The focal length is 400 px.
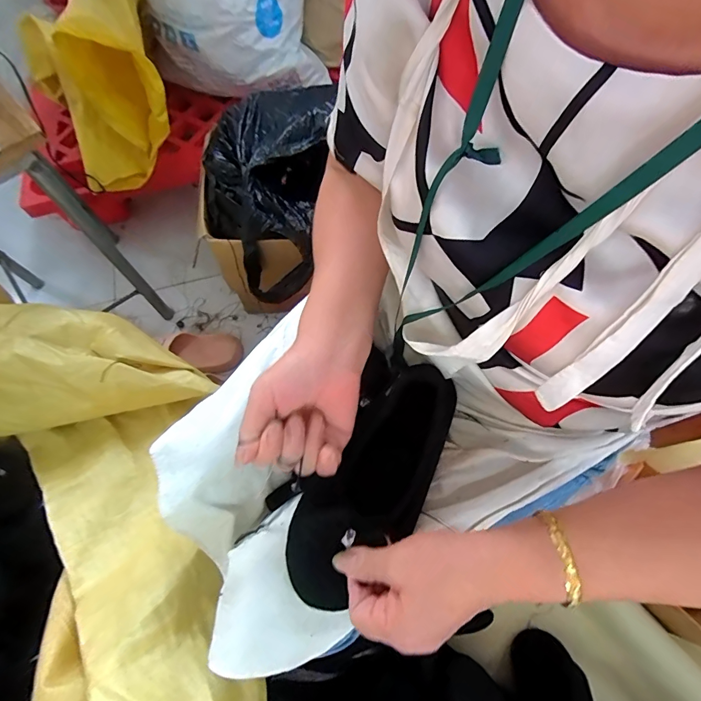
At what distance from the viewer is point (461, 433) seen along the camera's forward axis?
41.5 centimetres

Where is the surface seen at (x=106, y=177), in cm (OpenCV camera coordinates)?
(-56.4, -39.8, 92.9)

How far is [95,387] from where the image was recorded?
2.050ft

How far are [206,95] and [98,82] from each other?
1.106 feet

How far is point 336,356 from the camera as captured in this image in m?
0.325

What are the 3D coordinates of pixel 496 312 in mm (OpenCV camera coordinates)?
(93, -24, 257)

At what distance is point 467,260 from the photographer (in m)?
0.246

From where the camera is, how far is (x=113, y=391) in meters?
0.642

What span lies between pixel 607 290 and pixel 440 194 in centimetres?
10.3

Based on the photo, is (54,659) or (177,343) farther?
(177,343)

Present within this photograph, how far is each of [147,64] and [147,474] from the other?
2.527 ft

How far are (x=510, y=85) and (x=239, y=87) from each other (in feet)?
3.436

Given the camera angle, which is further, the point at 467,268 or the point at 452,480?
the point at 452,480

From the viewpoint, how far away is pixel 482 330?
26.1 centimetres

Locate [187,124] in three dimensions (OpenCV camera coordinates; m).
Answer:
(-0.448, -0.622, 1.111)

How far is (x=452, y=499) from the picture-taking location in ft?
1.212

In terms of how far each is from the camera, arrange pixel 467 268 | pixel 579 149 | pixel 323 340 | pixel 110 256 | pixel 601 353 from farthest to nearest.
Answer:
pixel 110 256, pixel 323 340, pixel 467 268, pixel 601 353, pixel 579 149

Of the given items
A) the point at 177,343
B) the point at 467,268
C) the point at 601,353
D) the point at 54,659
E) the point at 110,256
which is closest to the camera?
the point at 601,353

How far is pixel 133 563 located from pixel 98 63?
962 mm

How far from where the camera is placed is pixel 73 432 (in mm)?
665

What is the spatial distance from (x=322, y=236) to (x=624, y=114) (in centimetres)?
25.2

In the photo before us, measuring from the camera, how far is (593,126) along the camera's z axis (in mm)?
166

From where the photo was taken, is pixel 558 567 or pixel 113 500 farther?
pixel 113 500
